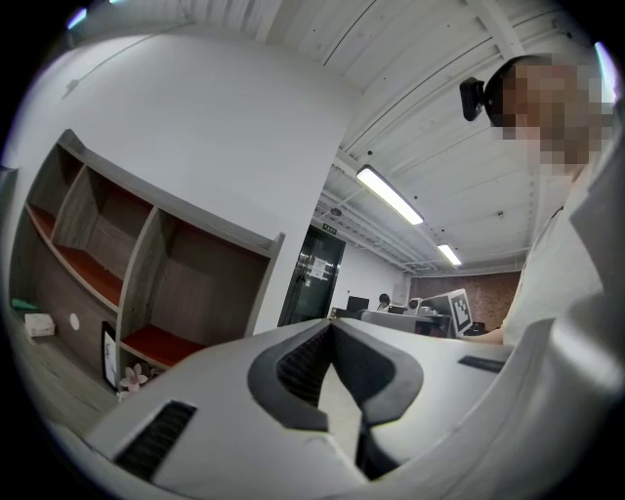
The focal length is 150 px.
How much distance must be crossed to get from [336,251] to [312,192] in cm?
315.0

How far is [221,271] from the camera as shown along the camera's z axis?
334 mm

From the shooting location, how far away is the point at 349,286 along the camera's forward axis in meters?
3.587

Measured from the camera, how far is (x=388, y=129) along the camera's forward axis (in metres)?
1.185

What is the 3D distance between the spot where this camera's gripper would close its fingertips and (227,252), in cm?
34.2

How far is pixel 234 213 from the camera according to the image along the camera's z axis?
365mm

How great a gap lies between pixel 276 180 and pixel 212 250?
283 mm

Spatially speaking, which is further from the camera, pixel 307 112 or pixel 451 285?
pixel 451 285

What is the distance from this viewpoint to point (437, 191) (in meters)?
1.633

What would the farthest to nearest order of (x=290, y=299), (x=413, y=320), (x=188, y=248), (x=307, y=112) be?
1. (x=290, y=299)
2. (x=307, y=112)
3. (x=188, y=248)
4. (x=413, y=320)

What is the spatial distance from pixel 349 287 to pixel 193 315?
11.736ft

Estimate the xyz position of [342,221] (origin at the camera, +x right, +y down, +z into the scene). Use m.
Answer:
(0.544, -0.576, 3.253)

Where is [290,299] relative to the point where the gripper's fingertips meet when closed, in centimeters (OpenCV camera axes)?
(-58.8, 105.7, 286.3)

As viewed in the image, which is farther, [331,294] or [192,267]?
[331,294]

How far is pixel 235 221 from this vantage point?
0.365 metres

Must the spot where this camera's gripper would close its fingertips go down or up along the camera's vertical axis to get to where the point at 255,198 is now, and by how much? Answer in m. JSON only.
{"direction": "up", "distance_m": 0.193}

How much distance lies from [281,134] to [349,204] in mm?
2141

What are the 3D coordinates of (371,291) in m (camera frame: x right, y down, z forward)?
(1.490, 1.250, 3.879)

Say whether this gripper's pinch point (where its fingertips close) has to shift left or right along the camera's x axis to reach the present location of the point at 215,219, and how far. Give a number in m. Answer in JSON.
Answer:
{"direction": "left", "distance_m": 0.236}

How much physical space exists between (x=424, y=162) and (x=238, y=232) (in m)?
2.006

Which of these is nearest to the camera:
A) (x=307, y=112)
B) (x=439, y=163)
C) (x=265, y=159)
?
(x=265, y=159)

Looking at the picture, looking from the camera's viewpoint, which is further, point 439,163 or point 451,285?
point 451,285

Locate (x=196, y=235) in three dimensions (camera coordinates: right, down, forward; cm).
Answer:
(-30.8, -2.8, 31.2)

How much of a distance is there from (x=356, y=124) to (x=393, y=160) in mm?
609

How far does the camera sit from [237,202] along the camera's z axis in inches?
14.64

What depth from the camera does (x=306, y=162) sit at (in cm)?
50.0

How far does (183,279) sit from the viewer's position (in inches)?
11.18
